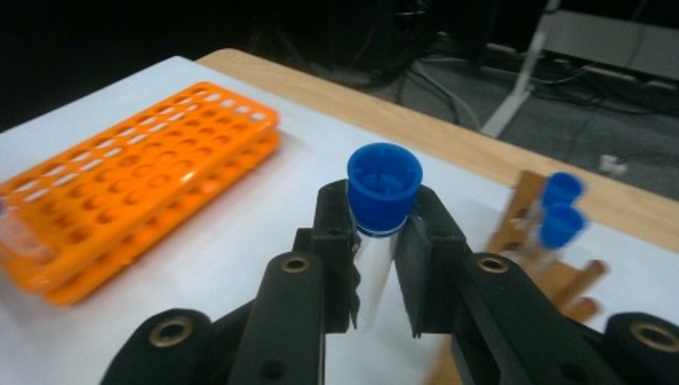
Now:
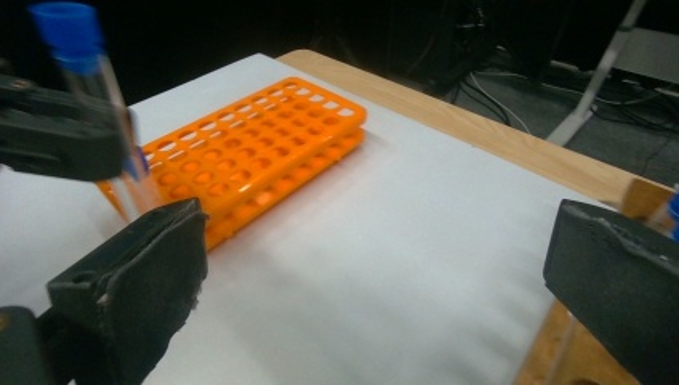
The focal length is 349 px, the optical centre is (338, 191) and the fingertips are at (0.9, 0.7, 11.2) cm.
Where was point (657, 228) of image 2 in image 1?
[535, 222]
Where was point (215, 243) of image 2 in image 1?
[109, 274]
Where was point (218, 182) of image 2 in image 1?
[112, 205]
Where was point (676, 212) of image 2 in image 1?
[546, 207]
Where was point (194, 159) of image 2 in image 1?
[85, 183]
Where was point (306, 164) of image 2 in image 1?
[216, 175]
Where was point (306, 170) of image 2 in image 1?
[216, 182]
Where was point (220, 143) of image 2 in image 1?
[116, 162]
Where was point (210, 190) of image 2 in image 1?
[102, 215]
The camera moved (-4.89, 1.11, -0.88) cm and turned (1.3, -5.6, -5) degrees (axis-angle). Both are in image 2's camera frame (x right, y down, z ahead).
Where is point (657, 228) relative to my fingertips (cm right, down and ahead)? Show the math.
Match in image 1: (535, 222)
Lens distortion: small
With the camera's turn undone = (535, 222) rotated by (-1.3, 5.6, 5) degrees = (579, 252)
Parallax in x = 579 − 657 = -78 px
Pixels from centre = 579 − 338 = 241 px
Depth = (focal length × move right − pixels from centre × move ahead) / parallax = (349 × (-4.89) − 241 × (-0.88)) / (-78) = (-1706.61 − (-212.08)) / (-78) = -1494.53 / (-78) = 19.2 cm
Right of the camera ≈ 17.7 cm
Down from the camera ≈ 2.0 cm
Offset = (right, down, depth) − fingertips = (17.7, 2.0, 19.2) − (0.9, 0.7, 11.2) = (16.8, 1.3, 8.0) cm
Would the fingertips close on that exact spot? no
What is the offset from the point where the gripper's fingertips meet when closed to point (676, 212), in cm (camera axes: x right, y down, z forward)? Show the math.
Match in image 1: (546, 207)
Lens distortion: small
With the camera's turn undone = (546, 207) rotated by (-1.3, 5.6, 5) degrees = (593, 237)
Parallax in x = 593 − 676 = -83 px
Pixels from centre = 593 − 338 = 255 px
Depth = (focal length × move right − pixels from centre × move ahead) / parallax = (349 × (-4.89) − 255 × (-0.88)) / (-83) = (-1706.61 − (-224.4)) / (-83) = -1482.21 / (-83) = 17.9 cm
Right of the camera ≈ 17.5 cm
Down from the camera ≈ 1.1 cm
Offset = (right, down, depth) − fingertips = (17.5, 1.1, 17.9) − (0.9, 0.7, 11.2) = (16.6, 0.4, 6.7) cm
Would the fingertips close on that exact spot? no
